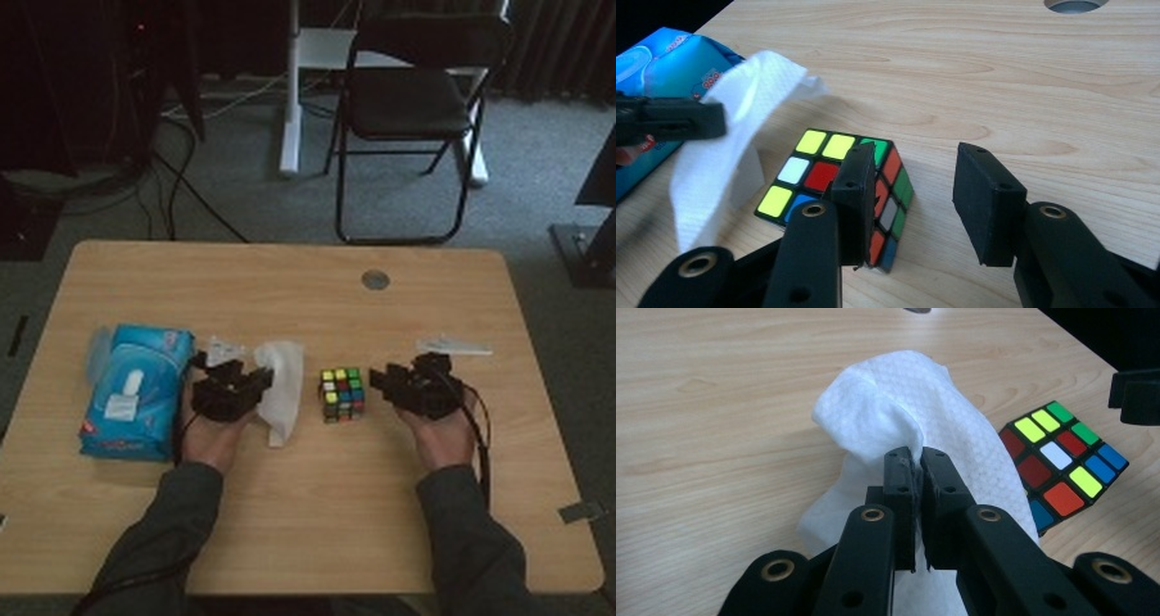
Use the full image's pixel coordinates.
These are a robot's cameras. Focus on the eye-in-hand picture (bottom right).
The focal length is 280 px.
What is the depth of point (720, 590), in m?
0.119
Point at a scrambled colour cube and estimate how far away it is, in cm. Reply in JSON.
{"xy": [1067, 462], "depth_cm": 14.2}
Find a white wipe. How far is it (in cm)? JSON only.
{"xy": [905, 392], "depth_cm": 11.7}
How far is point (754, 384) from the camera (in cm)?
19.3
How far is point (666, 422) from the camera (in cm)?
15.9
